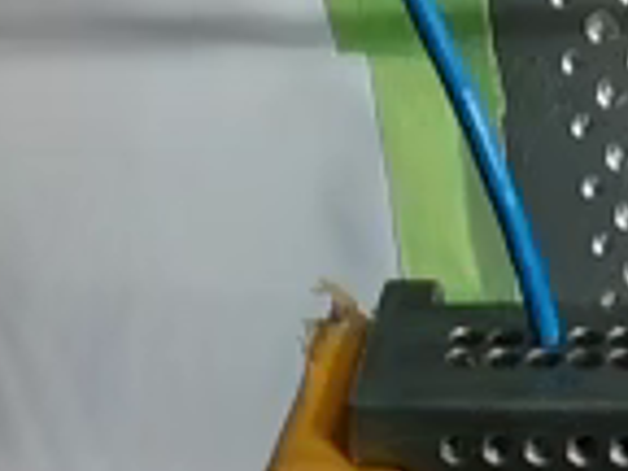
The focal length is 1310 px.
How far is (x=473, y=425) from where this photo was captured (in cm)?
11.9

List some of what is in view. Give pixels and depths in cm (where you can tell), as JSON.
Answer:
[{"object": "blue cable", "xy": [425, 10]}, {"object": "dark grey connector", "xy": [586, 368], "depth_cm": 12.3}]

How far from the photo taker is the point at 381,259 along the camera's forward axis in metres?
0.43

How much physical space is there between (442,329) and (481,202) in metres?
0.28

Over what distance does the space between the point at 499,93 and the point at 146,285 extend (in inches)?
6.62

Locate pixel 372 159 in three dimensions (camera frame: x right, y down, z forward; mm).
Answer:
(18, -24, 415)

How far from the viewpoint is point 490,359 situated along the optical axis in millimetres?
125

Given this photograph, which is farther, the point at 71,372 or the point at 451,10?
the point at 71,372

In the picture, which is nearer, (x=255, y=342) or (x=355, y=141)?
(x=355, y=141)

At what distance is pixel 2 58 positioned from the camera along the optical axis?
0.47 metres

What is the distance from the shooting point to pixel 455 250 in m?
0.42

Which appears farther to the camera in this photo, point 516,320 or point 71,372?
point 71,372

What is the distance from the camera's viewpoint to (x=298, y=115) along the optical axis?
420mm

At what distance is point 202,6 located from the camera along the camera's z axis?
41.6 centimetres

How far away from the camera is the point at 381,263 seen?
0.43 m

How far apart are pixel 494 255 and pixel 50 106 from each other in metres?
0.16

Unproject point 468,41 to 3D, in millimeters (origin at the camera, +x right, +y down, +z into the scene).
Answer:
(44, -56, 379)

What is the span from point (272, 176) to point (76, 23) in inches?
3.10
